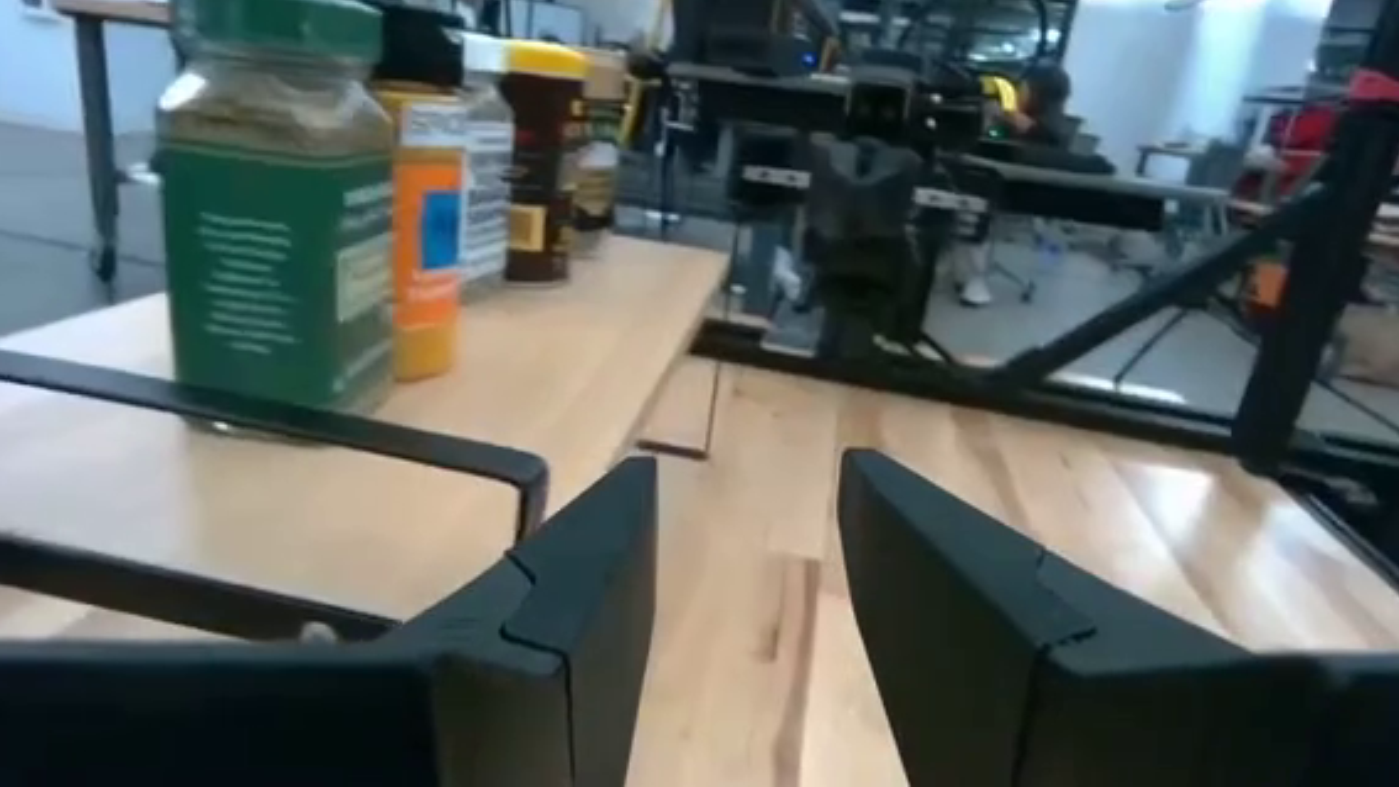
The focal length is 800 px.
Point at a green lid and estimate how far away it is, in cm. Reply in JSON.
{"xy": [230, 13], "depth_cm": 17.0}
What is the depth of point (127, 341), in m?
0.26
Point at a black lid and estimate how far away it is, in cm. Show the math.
Position in the image: (423, 45)
Endpoints: (409, 80), (416, 9)
Apparent size = √((416 − 409)² + (80 − 9)²) = 71 px
Physical size ≈ 1.9 cm
Depth = focal length × physical size / apparent size = 800 × 1.9 / 71 = 21.4 cm
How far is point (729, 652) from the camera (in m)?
0.38
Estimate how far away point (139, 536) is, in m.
0.16
